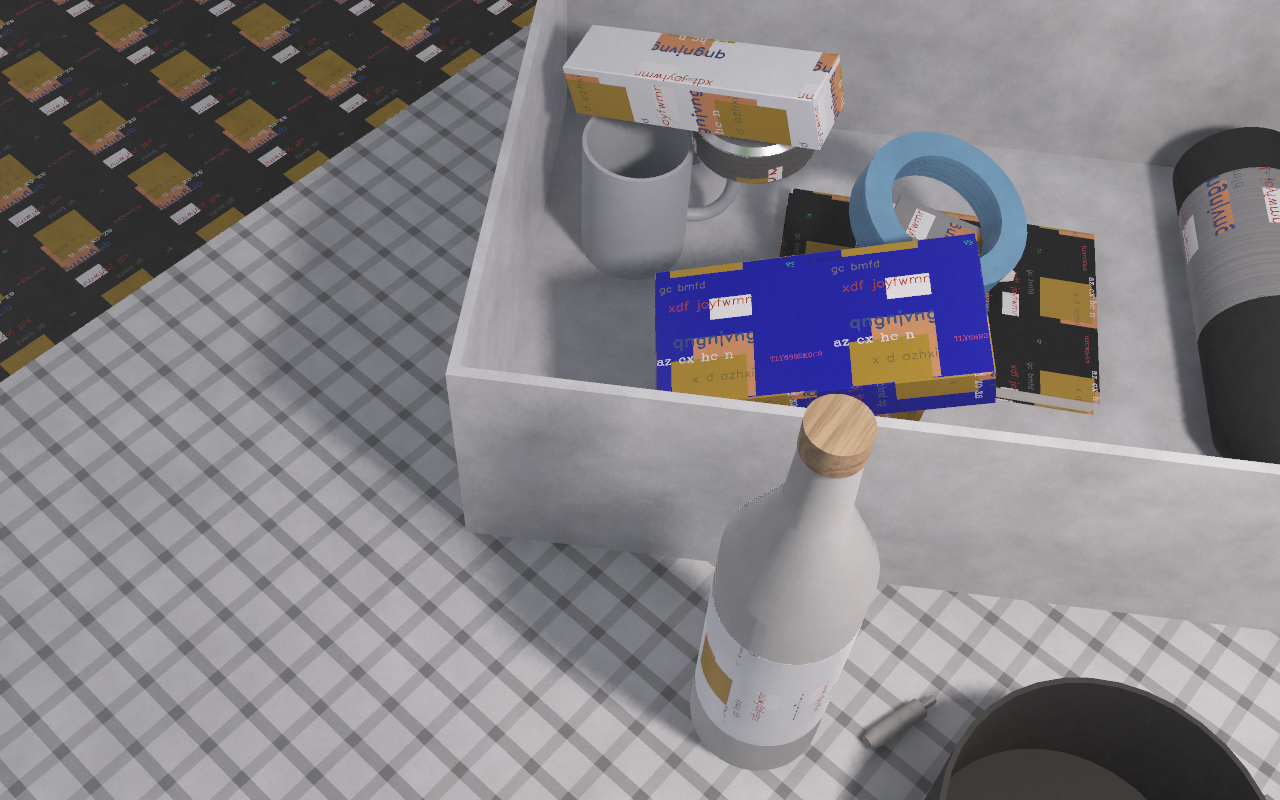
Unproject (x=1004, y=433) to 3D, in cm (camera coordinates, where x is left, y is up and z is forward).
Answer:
(-19.0, -1.7, 69.4)

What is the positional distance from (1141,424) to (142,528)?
25.88 inches

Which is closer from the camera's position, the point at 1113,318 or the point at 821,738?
the point at 821,738

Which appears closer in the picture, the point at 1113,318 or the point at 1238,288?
the point at 1238,288

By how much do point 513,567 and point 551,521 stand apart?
0.130 feet

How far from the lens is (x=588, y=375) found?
0.908 m

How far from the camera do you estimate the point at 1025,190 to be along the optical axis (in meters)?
1.024

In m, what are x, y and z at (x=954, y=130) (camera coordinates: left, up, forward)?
(-0.245, 0.210, 1.040)

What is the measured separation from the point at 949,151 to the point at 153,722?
0.593 metres

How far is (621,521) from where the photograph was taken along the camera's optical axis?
2.644 feet

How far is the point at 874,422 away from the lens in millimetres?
535

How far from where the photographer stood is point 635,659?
0.796m

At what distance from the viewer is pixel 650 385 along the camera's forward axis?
90.6cm

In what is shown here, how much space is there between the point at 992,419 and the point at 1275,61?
33.8 centimetres

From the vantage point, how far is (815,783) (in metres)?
0.758

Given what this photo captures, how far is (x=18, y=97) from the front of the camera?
2.280 metres

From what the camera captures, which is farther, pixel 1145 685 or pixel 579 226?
pixel 579 226
